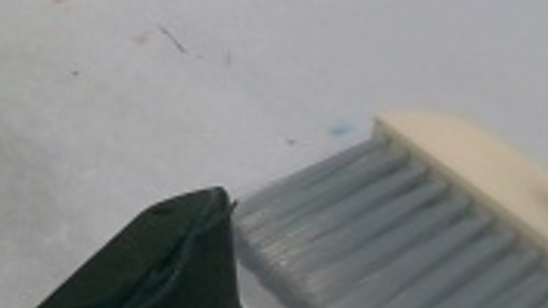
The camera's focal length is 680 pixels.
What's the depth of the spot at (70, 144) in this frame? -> approximately 10 inches
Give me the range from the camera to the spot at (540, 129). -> approximately 11 inches
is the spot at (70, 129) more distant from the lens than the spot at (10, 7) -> no
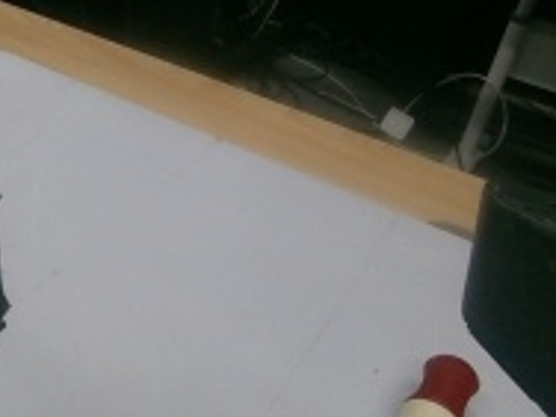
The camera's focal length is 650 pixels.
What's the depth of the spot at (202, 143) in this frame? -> approximately 16 inches
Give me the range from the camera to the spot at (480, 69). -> approximately 65 inches
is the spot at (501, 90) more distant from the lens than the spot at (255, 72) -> no
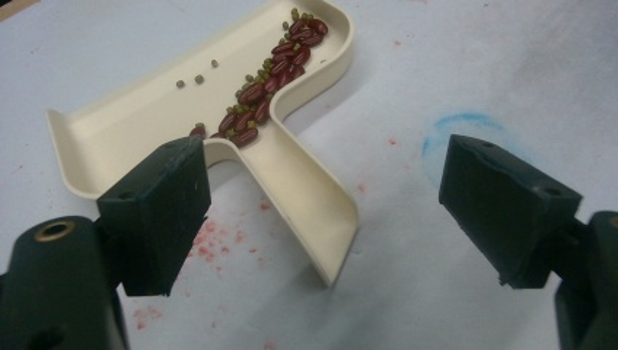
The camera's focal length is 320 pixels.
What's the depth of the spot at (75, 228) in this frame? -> approximately 3 inches
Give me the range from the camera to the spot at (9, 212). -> approximately 7 inches
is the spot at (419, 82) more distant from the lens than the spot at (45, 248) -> yes
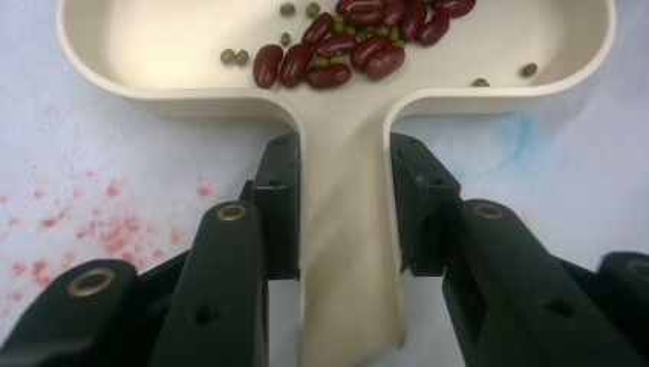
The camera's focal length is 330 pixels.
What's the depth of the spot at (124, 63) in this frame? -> approximately 4 inches
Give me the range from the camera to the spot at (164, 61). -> approximately 4 inches
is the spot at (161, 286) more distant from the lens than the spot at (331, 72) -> no
